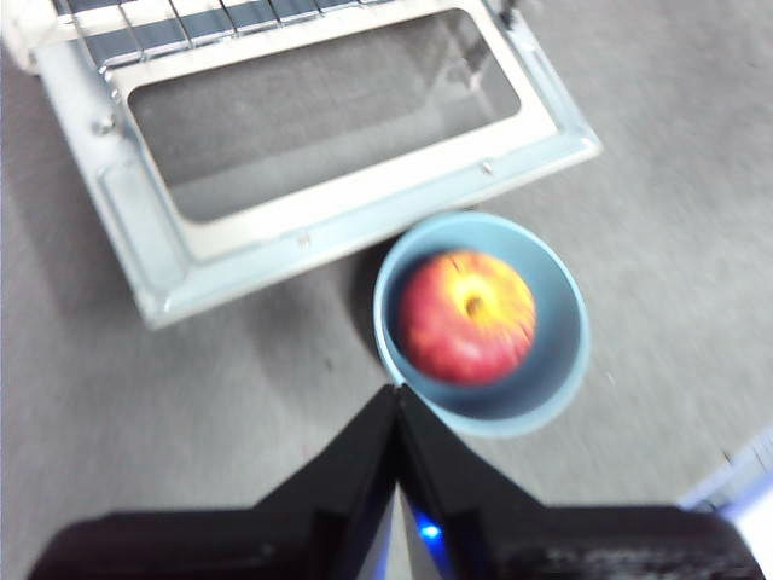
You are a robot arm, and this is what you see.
does the gripper's pointing line pass within 0.023 metres of the round red-and-yellow apple
Answer:
No.
Forward distance along the gripper's axis, fingertips to the bowl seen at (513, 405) (m)?
Answer:
0.145 metres.
Is the bowl located on the left relative to the gripper in this image?
Answer:
No.
